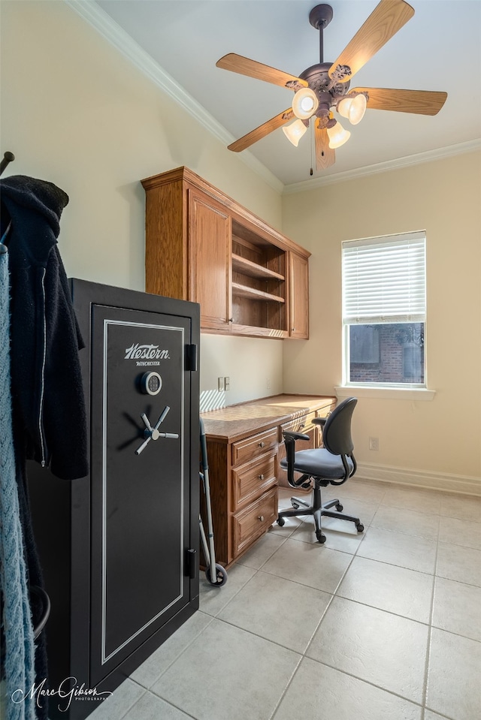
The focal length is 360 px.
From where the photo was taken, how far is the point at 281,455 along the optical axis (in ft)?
10.0

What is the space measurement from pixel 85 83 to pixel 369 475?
392 centimetres

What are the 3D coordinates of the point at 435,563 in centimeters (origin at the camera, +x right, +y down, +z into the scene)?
(121, 126, 225)

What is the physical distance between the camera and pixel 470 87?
2.67 m

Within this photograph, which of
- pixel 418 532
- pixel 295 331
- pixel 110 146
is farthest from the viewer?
pixel 295 331

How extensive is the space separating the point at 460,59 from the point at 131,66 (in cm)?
214

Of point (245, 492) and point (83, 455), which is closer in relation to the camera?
point (83, 455)

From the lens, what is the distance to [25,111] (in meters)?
1.67

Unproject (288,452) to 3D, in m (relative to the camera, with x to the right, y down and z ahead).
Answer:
(0.33, 0.65, 2.55)

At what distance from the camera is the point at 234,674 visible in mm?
1473

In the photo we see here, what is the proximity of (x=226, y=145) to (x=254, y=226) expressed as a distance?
85cm

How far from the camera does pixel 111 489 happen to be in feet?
4.48

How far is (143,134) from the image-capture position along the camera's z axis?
2348mm

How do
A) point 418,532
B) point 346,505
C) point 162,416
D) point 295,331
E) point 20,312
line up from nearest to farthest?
point 20,312, point 162,416, point 418,532, point 346,505, point 295,331

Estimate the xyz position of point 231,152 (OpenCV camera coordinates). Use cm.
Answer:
(-8, -189, 332)

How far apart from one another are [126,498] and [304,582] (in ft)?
4.14

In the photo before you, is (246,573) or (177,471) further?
(246,573)

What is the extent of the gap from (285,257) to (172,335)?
2369 millimetres

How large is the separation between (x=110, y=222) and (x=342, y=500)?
2870mm

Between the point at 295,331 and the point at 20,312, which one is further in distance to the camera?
the point at 295,331

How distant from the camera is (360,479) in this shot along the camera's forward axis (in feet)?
12.4

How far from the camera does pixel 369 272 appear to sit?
12.7 feet

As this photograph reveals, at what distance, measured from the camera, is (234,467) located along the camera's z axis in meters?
2.13
